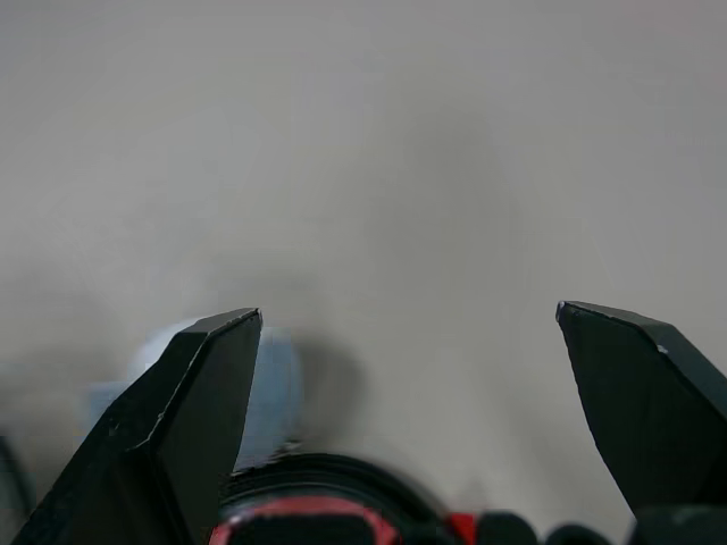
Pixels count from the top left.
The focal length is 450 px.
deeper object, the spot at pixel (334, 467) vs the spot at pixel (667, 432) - the spot at pixel (334, 467)
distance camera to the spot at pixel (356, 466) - 22.6cm
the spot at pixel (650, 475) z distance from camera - 7.2cm
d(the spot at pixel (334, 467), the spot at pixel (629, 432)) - 17.4cm
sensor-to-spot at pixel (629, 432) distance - 7.7cm
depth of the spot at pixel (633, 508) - 7.7cm
